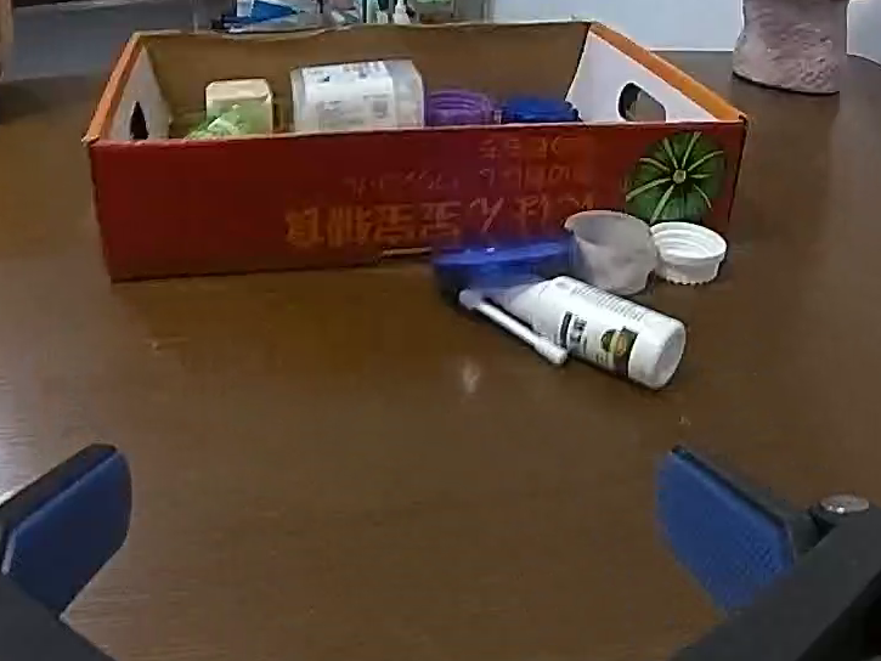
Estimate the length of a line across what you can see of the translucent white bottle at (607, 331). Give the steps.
Real size ≈ 8.0 cm
Edge pixels: (504, 289), (680, 361)
Size in the image = √((680 − 504)² + (361 − 289)²) = 190 px
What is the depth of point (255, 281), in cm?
43.0
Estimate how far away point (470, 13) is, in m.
2.282
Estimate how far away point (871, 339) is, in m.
0.389
